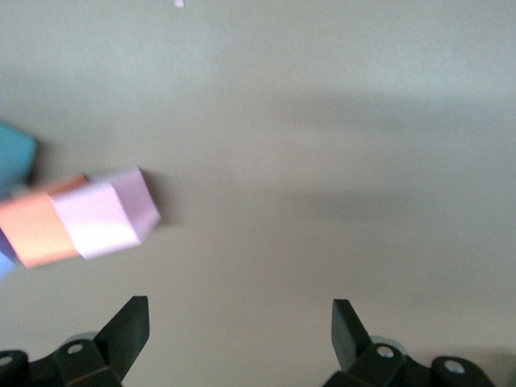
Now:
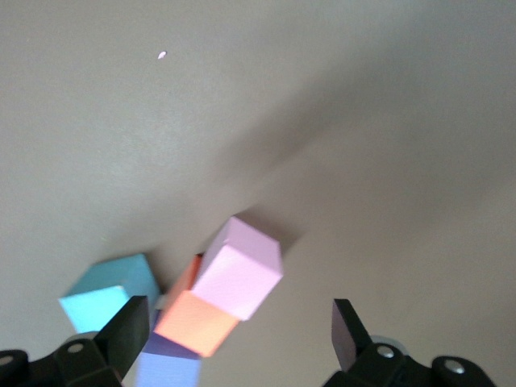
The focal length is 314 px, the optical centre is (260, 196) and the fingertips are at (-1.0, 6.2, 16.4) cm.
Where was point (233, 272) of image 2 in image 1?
[102, 212]
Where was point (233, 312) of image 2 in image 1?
[76, 244]
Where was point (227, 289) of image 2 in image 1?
[86, 221]
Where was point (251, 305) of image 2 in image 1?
[95, 248]
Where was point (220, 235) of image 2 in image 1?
[116, 174]
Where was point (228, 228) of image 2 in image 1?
[126, 174]
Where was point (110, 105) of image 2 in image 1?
[105, 3]
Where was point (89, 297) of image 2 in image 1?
out of view
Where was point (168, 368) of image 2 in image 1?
out of view
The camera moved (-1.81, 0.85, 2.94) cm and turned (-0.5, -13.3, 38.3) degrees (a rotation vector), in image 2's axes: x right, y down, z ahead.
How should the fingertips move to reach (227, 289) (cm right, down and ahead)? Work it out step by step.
Same point in image 1: (86, 221)
Lens distortion: small, but the shift is too small to rely on once the turn is undone
Estimated depth ≈ 28.2 cm
Right of the camera = (x - centre x) * depth / focal length = (227 - 260) * 28.2 / 314 = -3.0 cm
Down from the camera = (y - centre y) * depth / focal length = (289 - 196) * 28.2 / 314 = 8.4 cm
Offset = (right, down, depth) - fingertips = (-3.0, 8.4, 28.2) - (-1.0, 6.2, 16.4) = (-2.0, 2.2, 11.8) cm
Would the fingertips close on that exact spot? no
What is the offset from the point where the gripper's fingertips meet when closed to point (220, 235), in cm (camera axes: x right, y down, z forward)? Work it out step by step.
Same point in image 1: (116, 174)
Lens distortion: small, but the shift is too small to rely on once the turn is undone
Estimated depth ≈ 31.8 cm
Right of the camera = (x - centre x) * depth / focal length = (220 - 260) * 31.8 / 314 = -4.1 cm
Down from the camera = (y - centre y) * depth / focal length = (235 - 196) * 31.8 / 314 = 3.9 cm
Offset = (right, down, depth) - fingertips = (-4.1, 3.9, 31.8) - (-1.0, 6.2, 16.4) = (-3.1, -2.3, 15.4) cm
Would the fingertips close on that exact spot? no
